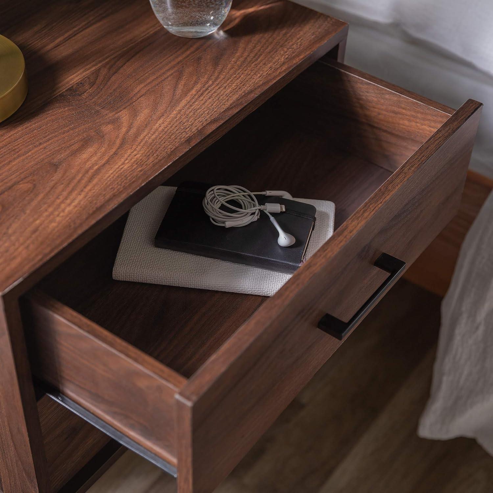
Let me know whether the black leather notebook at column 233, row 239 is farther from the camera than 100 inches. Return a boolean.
false
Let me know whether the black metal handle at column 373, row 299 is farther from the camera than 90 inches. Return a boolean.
false
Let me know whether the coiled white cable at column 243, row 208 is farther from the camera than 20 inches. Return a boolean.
true
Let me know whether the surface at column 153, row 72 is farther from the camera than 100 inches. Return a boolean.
false
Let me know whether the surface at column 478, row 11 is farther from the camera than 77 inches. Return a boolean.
false
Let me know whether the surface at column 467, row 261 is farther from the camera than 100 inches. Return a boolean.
false
